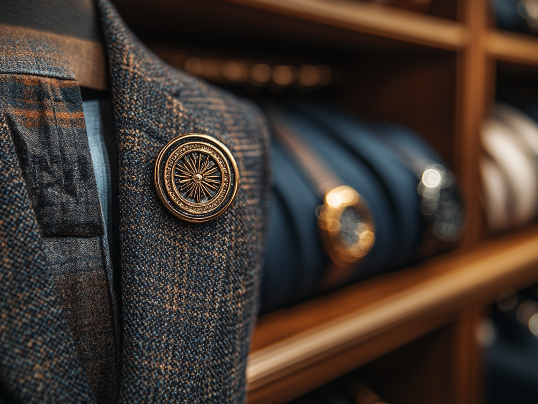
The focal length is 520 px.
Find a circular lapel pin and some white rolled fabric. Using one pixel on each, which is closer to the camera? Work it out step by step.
Circular lapel pin: pixel (196, 177), depth ≈ 20.0 cm
White rolled fabric: pixel (515, 170), depth ≈ 43.0 cm
Depths: 20.0 < 43.0
Closer to the camera: circular lapel pin
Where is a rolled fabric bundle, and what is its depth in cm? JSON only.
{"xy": [361, 186], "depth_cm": 33.1}
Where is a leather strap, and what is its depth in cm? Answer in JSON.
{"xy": [305, 157], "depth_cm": 32.3}
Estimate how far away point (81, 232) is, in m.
0.194
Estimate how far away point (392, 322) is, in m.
0.321
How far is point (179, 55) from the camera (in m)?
0.352
